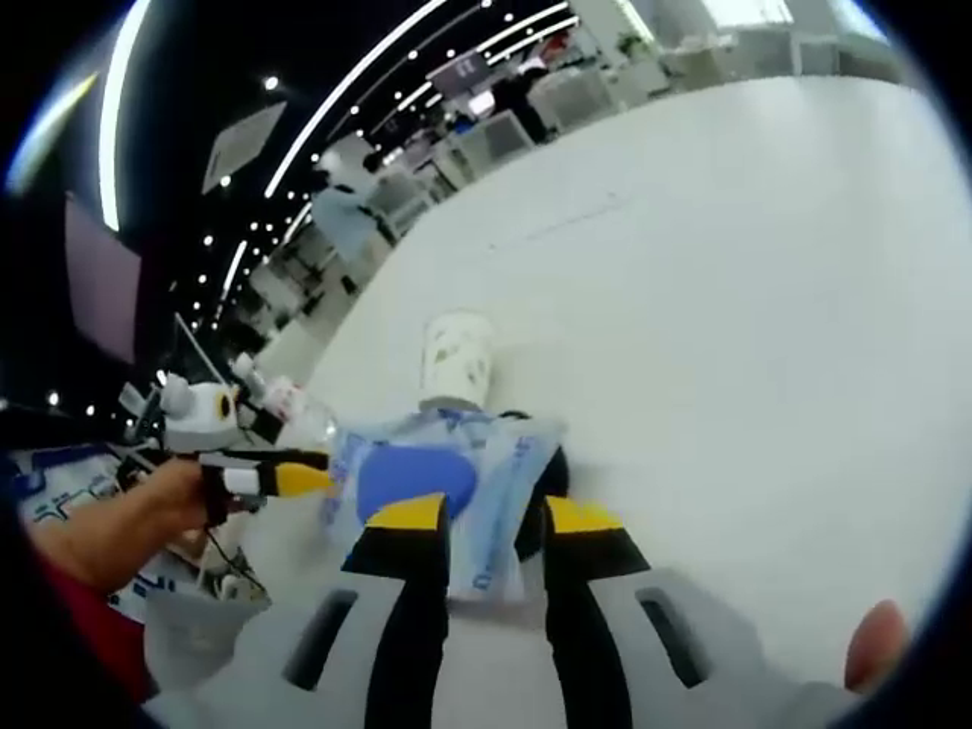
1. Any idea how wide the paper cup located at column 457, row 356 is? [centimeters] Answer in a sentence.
The paper cup located at column 457, row 356 is roughly 5.4 cm across.
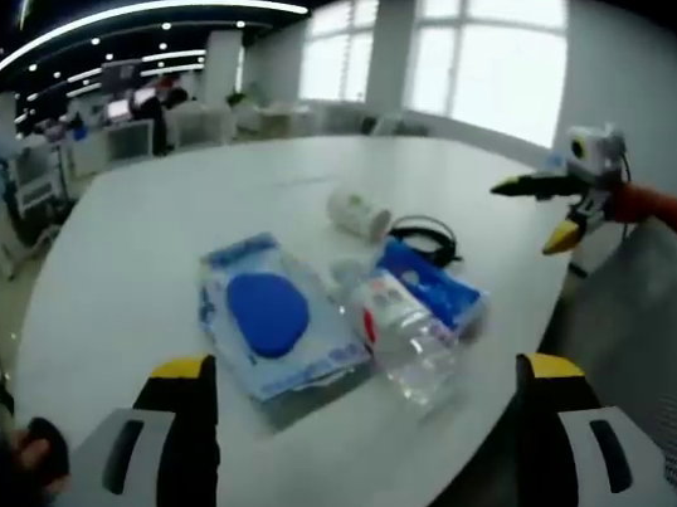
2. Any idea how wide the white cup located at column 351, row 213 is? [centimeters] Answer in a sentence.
The white cup located at column 351, row 213 is roughly 5.1 cm across.
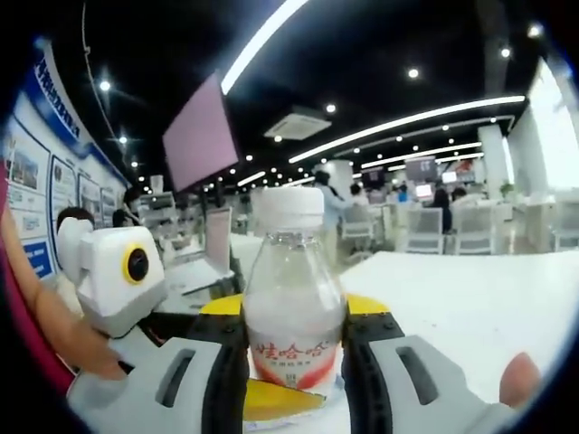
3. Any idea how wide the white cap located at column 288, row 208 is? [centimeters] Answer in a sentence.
The white cap located at column 288, row 208 is roughly 1.8 cm across.
